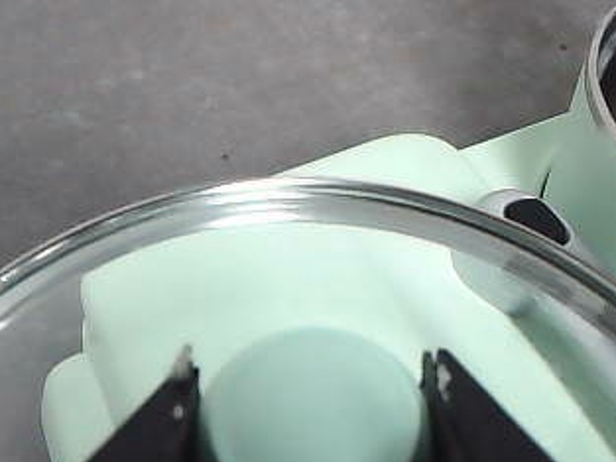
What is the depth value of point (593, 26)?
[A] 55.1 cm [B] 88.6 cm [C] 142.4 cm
[A]

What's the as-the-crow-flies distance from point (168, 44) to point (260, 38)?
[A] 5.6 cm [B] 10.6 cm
[A]

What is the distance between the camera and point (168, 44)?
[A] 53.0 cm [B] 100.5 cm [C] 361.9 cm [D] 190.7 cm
[A]

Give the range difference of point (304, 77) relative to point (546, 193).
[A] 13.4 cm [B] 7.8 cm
[A]

